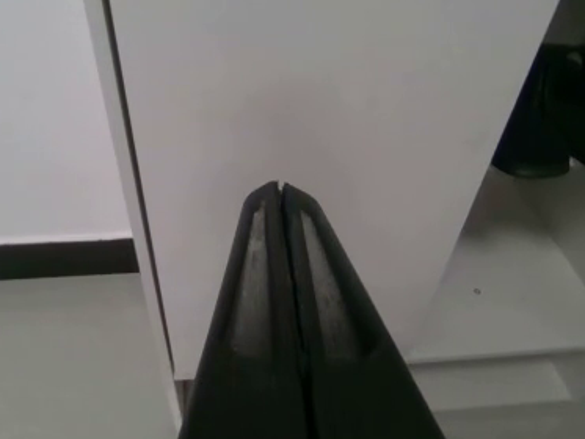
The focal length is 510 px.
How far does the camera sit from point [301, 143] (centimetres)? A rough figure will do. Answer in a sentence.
Measured from the camera, point [301, 143] is 29 cm away.
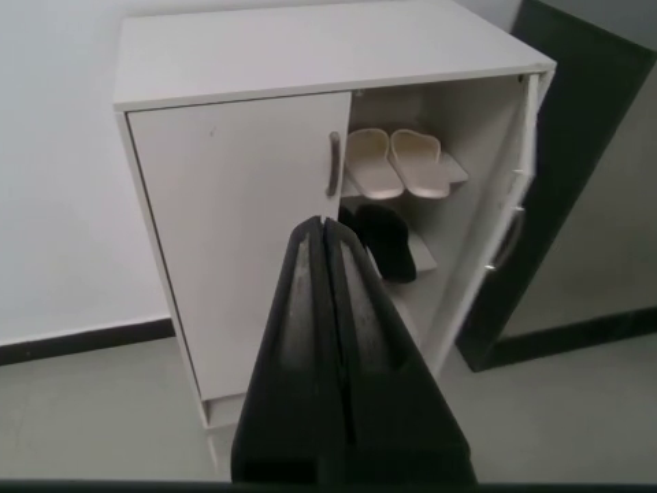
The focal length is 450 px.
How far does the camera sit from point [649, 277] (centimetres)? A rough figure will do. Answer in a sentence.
Measured from the camera, point [649, 277] is 97 cm away.
